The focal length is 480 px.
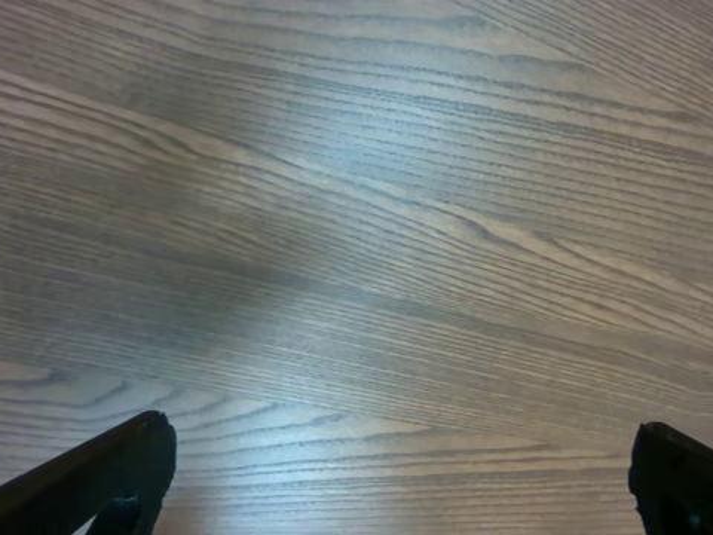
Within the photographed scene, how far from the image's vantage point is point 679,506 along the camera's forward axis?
0.075 meters

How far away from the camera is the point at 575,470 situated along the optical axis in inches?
15.73

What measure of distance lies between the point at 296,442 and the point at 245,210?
16.7cm

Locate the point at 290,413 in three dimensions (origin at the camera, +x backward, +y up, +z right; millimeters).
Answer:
(-344, -102, -45)

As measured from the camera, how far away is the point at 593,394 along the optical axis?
385 millimetres

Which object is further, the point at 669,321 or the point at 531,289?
the point at 669,321

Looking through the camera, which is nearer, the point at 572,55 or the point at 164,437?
the point at 164,437

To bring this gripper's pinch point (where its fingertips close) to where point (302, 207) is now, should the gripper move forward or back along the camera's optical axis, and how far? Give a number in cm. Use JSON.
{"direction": "forward", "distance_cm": 21.7}

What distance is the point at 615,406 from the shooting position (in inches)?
15.40

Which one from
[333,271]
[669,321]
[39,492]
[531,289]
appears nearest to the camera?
[39,492]

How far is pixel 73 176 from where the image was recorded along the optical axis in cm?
28.9

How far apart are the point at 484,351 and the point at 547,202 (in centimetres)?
12.0

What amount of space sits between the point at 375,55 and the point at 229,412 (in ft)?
0.826

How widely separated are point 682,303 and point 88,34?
0.459 meters

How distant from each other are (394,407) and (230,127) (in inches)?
8.74

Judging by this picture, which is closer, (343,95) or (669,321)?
(343,95)

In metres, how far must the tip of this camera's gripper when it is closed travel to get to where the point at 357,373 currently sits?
0.253

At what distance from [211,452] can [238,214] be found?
165mm

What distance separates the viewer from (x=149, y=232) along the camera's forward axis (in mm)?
302

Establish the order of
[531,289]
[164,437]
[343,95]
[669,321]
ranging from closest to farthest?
[164,437] → [343,95] → [531,289] → [669,321]

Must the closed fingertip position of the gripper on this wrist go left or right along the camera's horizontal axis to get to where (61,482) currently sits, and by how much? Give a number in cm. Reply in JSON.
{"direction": "left", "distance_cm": 4.9}

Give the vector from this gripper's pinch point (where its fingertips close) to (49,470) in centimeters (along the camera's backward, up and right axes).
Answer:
(2.3, 0.6, -5.2)

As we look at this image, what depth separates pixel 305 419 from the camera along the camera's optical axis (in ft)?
1.137

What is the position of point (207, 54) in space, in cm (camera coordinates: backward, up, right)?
(-28.4, 12.2, -8.4)

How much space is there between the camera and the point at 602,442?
39.7 cm

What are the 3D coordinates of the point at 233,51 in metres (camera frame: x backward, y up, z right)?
(-0.286, 0.125, -0.070)

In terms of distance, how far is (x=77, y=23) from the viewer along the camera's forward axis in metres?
0.272
